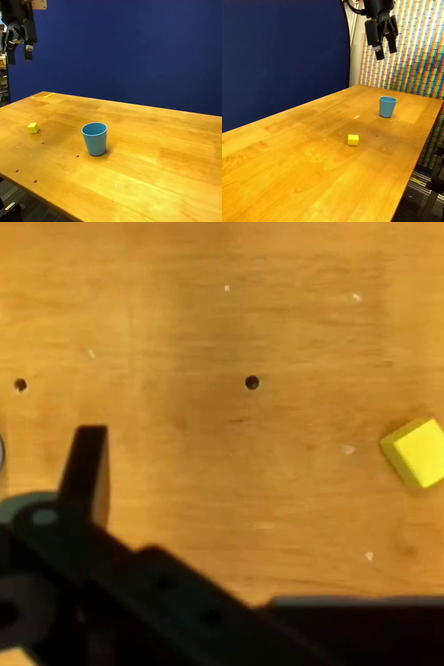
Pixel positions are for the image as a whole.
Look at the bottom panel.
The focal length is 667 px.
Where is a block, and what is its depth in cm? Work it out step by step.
Position in the image: (424, 452)
Edge pixels: (403, 426), (439, 481)
Apparent size = √((439 − 403)² + (481 − 426)²) = 66 px
Real size ≈ 4.2 cm
Depth = focal length × real size / apparent size = 667 × 4.2 / 66 = 42.4 cm
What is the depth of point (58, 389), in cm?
48.8
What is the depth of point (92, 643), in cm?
9.5
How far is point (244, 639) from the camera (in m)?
0.08
